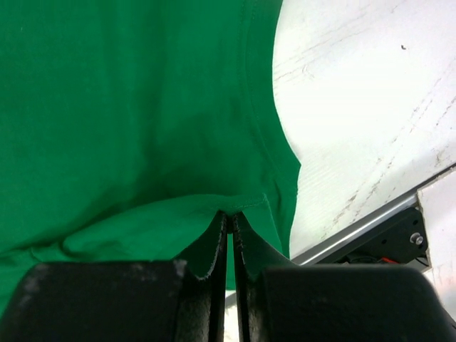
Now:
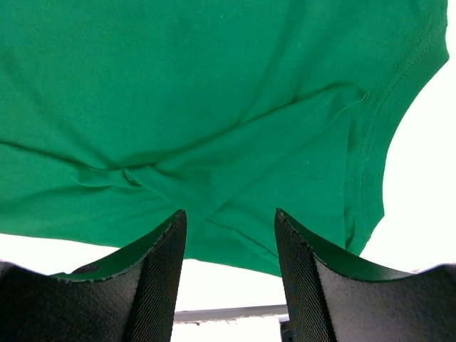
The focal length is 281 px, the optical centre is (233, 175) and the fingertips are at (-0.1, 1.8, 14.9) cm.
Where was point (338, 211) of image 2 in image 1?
[255, 180]
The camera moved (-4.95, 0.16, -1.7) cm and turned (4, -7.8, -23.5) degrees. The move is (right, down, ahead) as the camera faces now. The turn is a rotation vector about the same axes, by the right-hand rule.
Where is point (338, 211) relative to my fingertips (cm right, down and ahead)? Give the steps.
Same point in image 1: (255, 180)
Lens distortion: small
With the camera's turn undone = (255, 180) rotated by (-4, 7.8, 23.5) degrees = (285, 216)
Parallax in x = 285 - 338 = -53 px
Pixels from centre = 285 - 233 = 52 px
Depth = (focal length * move right - pixels from centre * move ahead) / parallax = (281 * (-4.95) - 52 * (-1.7)) / (-53) = (-1390.95 - (-88.4)) / (-53) = -1302.55 / (-53) = 24.6 cm
Right of the camera = (x - centre x) * depth / focal length = (338 - 233) * 24.6 / 281 = 9.2 cm
Down from the camera = (y - centre y) * depth / focal length = (211 - 175) * 24.6 / 281 = 3.2 cm
From the fingertips = (right, down, depth) - fingertips = (9.2, 3.2, 24.6) - (-0.1, 1.8, 14.9) = (9.3, 1.4, 9.7) cm
If I closed now, would that point be between the fingertips? no
